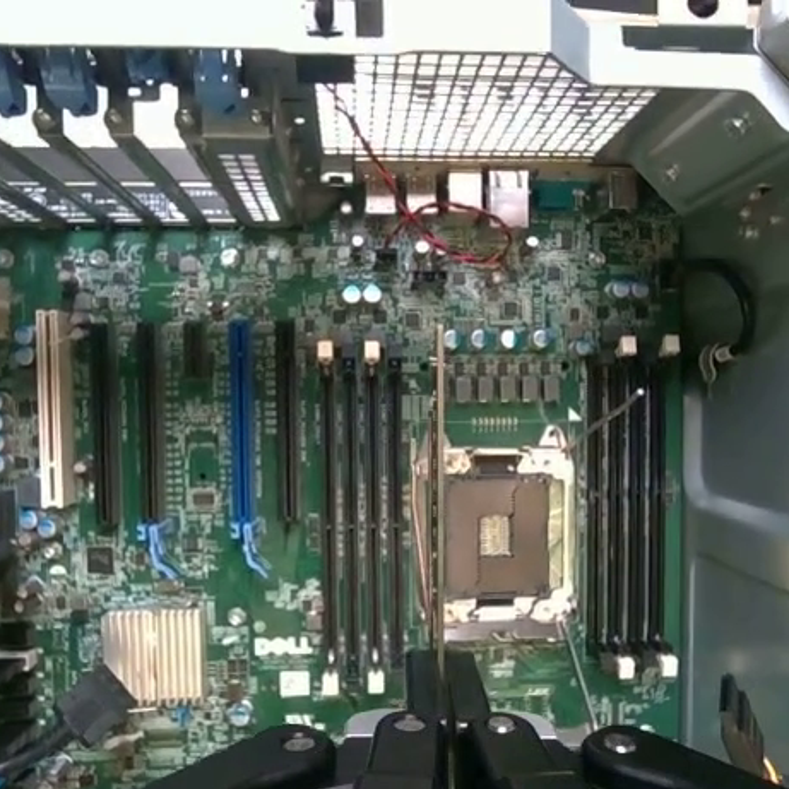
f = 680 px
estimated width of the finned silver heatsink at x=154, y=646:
4.5 centimeters.
